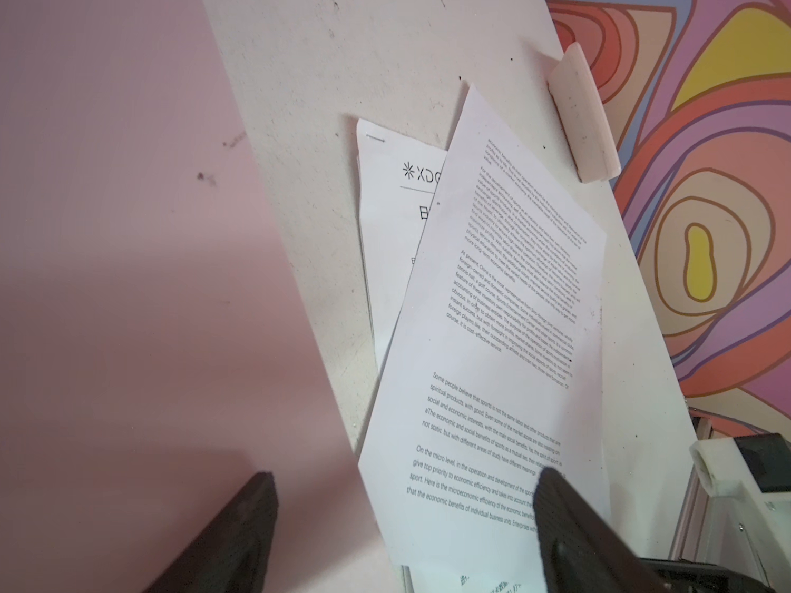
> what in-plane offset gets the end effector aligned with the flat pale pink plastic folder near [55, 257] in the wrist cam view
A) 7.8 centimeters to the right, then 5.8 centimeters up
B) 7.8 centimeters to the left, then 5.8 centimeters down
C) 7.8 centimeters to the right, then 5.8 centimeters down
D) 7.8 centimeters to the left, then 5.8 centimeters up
D
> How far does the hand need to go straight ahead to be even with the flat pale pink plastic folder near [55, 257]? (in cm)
1.5 centimeters
